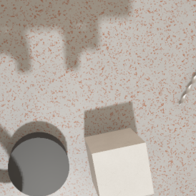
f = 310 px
What's the straight distance from the surface at (x=102, y=98) over to the surface at (x=13, y=23)?
A. 207 millimetres B. 90 millimetres C. 59 millimetres D. 136 millimetres
Answer: B. 90 millimetres
Does the cap at (x=38, y=164) fall at a range of less than 140 millimetres from the camera?
A. No B. Yes
Answer: A. No
please estimate depth for the block at (x=119, y=165)
A. 317 millimetres B. 222 millimetres C. 155 millimetres
Answer: B. 222 millimetres
Could you work out the distance between the block at (x=119, y=165) and the cap at (x=38, y=164)?
A. 9 millimetres B. 17 millimetres C. 60 millimetres D. 32 millimetres
Answer: C. 60 millimetres
How far is it from the surface at (x=139, y=187) over to the surface at (x=129, y=45)?
A. 50 millimetres B. 473 millimetres C. 105 millimetres D. 223 millimetres
Answer: C. 105 millimetres
Given 400 millimetres, is the surface at (x=129, y=76) nearer the camera than that?
A. Yes B. No
Answer: A. Yes
What's the distance between the surface at (x=157, y=78) and the surface at (x=129, y=76)?
Answer: 23 millimetres
